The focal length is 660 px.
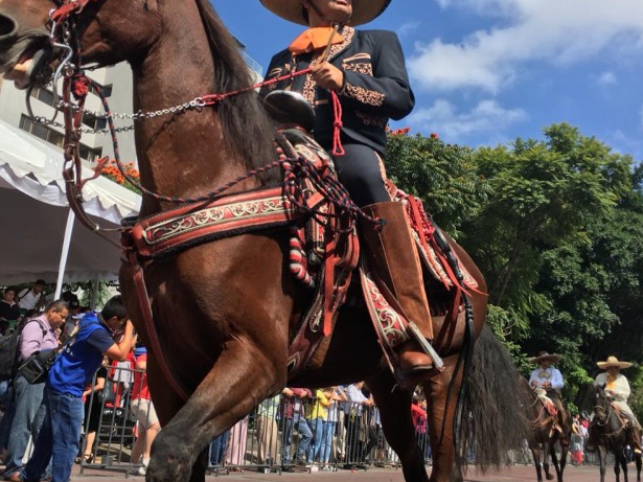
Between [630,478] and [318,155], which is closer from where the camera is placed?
[318,155]

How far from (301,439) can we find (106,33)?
10.2 m

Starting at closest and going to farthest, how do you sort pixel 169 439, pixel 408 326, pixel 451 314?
pixel 169 439 < pixel 408 326 < pixel 451 314

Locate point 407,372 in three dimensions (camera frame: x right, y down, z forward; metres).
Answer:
(0.40, 0.62, 3.17)

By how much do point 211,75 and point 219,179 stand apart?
0.52 metres

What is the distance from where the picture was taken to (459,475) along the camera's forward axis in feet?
12.1

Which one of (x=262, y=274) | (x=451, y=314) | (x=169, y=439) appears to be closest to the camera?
(x=169, y=439)

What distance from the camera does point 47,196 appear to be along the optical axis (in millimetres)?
8377

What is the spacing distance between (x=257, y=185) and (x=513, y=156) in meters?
23.8

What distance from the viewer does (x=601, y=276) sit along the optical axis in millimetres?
30160

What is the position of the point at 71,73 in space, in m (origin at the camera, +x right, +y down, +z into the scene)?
(-1.02, -0.68, 2.66)

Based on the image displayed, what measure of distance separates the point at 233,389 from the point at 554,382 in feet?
48.5

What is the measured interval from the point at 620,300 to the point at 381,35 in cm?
3163

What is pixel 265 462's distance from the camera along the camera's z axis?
1077cm

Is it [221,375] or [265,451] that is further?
[265,451]

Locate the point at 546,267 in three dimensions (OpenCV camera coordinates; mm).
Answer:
(9708, 1119, 29185)

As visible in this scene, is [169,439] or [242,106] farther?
[242,106]

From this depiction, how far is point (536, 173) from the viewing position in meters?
23.0

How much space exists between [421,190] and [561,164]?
19.8ft

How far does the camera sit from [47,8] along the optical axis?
2.58m

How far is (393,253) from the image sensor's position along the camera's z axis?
3277 mm

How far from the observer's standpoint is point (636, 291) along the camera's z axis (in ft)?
103

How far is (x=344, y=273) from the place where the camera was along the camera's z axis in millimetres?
3089
